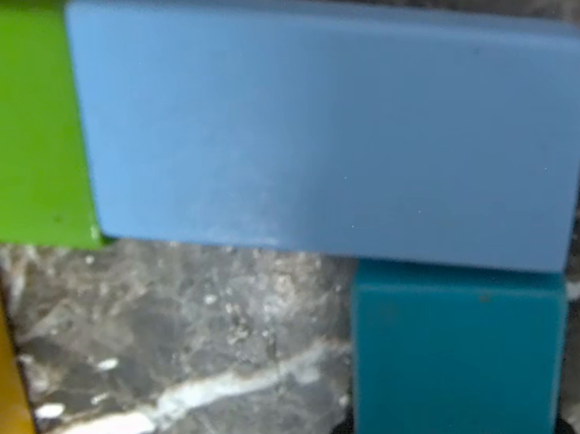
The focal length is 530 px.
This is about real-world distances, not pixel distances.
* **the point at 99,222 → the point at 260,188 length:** 2 centimetres.
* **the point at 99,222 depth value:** 8 centimetres.
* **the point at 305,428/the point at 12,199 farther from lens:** The point at 305,428.
